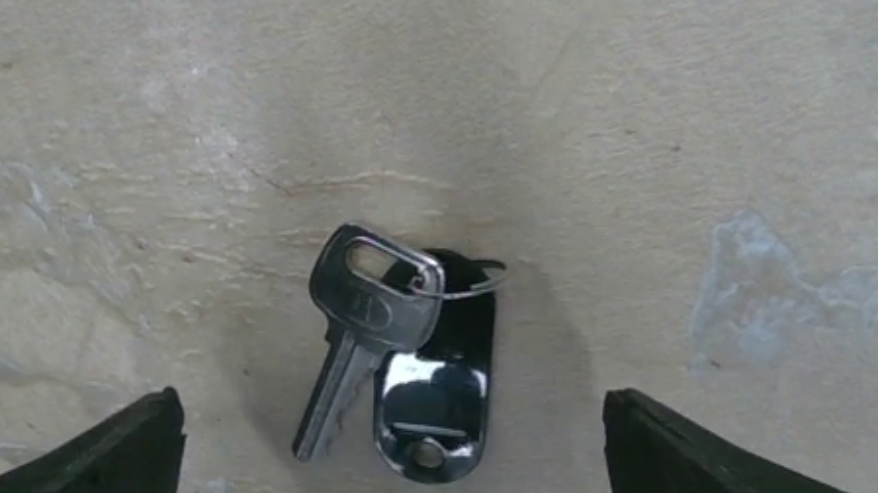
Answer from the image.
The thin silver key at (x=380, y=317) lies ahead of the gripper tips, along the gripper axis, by 13 millimetres.
